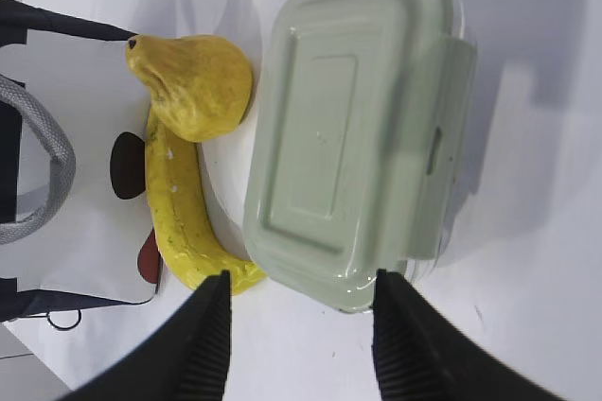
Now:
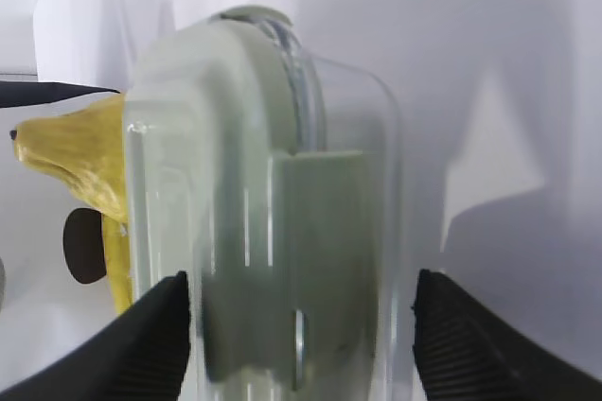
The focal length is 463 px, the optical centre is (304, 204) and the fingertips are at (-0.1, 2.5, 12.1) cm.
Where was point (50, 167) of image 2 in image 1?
[151, 78]
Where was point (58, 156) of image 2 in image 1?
[163, 69]
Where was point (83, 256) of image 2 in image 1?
[124, 177]
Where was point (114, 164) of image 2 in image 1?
[203, 84]
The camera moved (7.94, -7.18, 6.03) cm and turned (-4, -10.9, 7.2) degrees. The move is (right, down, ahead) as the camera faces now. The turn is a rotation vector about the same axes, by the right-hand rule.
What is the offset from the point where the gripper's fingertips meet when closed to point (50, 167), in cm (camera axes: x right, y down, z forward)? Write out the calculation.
Same point in image 1: (151, 78)
Lens distortion: small
Corrected for the turn = (151, 78) rotated by (4, 10.9, -7.2) degrees = (226, 64)
Shift in x = 226 - 50 = 176 px
Pixels from centre = 226 - 304 = -78 px
Depth = (focal length · move right - pixels from centre · move ahead) / shift = (463 · 7.94 - (-78) · 6.03) / 176 = (3676.22 - (-470.34)) / 176 = 4146.56 / 176 = 23.6 cm
Right of the camera = (x - centre x) · depth / focal length = (50 - 304) · 23.6 / 463 = -12.9 cm
Down from the camera = (y - centre y) · depth / focal length = (167 - 204) · 23.6 / 463 = -1.9 cm
From the fingertips = (right, down, depth) - fingertips = (-12.9, -1.9, 23.6) - (-0.1, 2.5, 12.1) = (-12.8, -4.4, 11.5) cm
Would the fingertips close on that exact spot? no
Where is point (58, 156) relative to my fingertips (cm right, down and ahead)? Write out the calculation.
Same point in image 1: (163, 69)
Lens distortion: small
Corrected for the turn = (163, 69) rotated by (4, 10.9, -7.2) degrees = (236, 53)
Shift in x = 236 - 58 = 178 px
Pixels from centre = 236 - 304 = -68 px
Depth = (focal length · move right - pixels from centre · move ahead) / shift = (463 · 7.94 - (-68) · 6.03) / 178 = (3676.22 - (-410.04)) / 178 = 4086.26 / 178 = 23.0 cm
Right of the camera = (x - centre x) · depth / focal length = (58 - 304) · 23.0 / 463 = -12.2 cm
Down from the camera = (y - centre y) · depth / focal length = (156 - 204) · 23.0 / 463 = -2.4 cm
From the fingertips = (right, down, depth) - fingertips = (-12.2, -2.4, 23.0) - (-0.1, 2.5, 12.1) = (-12.1, -4.9, 10.9) cm
Would the fingertips close on that exact spot? no
